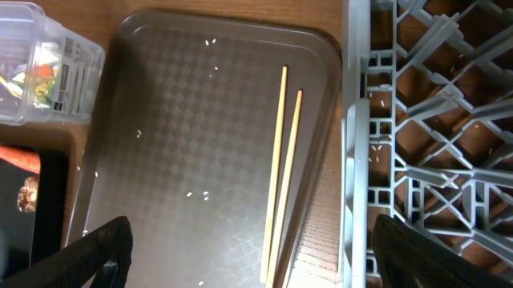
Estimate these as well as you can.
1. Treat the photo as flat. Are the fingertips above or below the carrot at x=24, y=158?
Below.
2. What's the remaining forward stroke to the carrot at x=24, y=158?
Roughly 24.8 cm.
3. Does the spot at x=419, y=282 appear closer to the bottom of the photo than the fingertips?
Yes.
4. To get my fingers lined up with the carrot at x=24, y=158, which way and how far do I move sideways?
32.7 cm left.
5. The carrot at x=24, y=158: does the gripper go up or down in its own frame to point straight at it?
Down.
